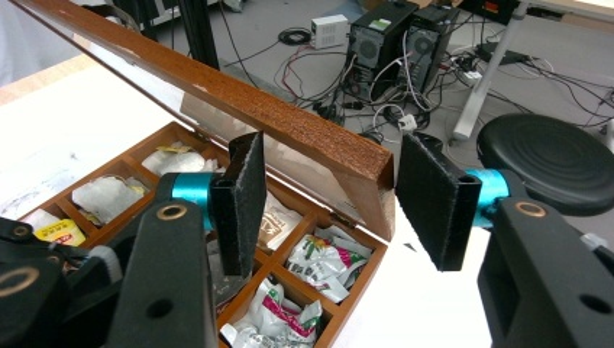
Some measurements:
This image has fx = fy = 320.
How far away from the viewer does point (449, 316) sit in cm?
~26.6 centimetres

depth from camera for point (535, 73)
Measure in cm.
~179.0 centimetres

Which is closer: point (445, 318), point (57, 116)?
point (445, 318)

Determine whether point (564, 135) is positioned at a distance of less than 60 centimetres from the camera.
no

